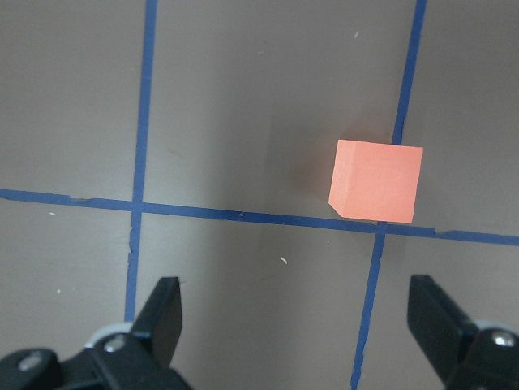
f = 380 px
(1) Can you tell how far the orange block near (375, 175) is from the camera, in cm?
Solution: 30.6 centimetres.
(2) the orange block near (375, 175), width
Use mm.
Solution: 75 millimetres.
